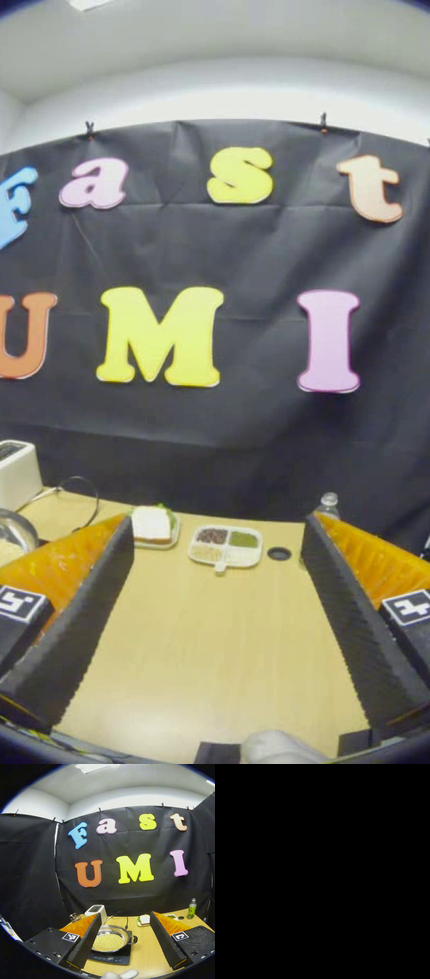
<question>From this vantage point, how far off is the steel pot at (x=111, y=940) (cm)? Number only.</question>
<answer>42</answer>
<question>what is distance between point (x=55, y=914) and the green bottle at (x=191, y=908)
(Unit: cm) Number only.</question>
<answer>126</answer>
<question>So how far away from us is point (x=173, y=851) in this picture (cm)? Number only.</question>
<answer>74</answer>
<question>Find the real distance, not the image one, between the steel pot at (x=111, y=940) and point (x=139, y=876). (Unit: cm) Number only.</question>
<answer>66</answer>
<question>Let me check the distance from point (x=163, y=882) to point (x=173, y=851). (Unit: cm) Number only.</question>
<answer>37</answer>
